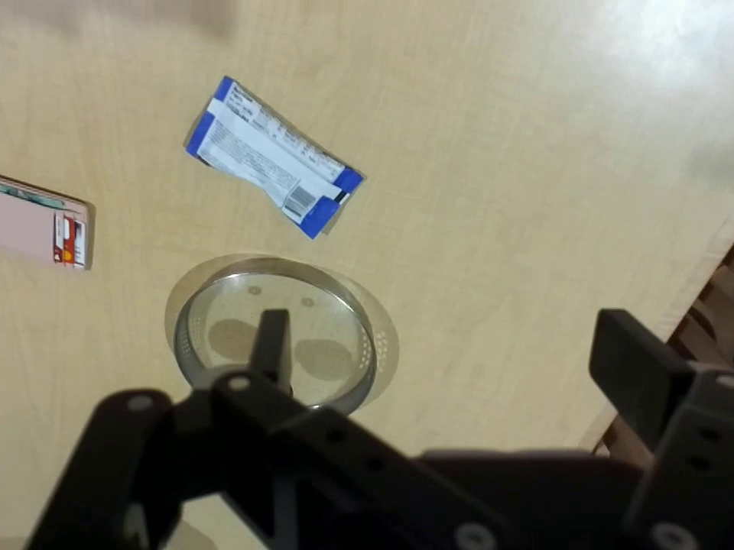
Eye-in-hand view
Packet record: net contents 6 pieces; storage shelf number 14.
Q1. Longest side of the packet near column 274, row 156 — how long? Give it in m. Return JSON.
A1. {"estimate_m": 0.140}

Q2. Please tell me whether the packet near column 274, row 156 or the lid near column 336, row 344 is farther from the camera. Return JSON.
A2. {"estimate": "lid"}

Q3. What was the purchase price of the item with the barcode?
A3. The purchase price cannot be determined from the photograph.

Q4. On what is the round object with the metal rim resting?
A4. On a light wooden surface.

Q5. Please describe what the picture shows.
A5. A black gripper is positioned above a light wooden surface holding a blue and white packet, a round transparent lid with a metal rim, and a partly visible pink object.

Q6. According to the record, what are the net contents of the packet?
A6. 6 pieces.

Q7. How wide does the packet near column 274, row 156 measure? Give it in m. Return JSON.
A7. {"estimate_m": 0.057}

